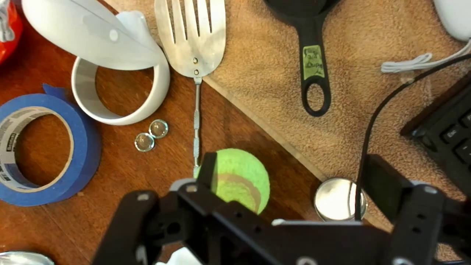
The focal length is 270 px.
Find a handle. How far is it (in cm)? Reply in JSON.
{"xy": [314, 76], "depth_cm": 22.1}
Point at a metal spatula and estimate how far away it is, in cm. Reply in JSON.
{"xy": [193, 50], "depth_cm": 26.1}
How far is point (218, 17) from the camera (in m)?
0.246
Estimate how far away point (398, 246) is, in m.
0.074
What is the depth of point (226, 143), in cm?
26.2
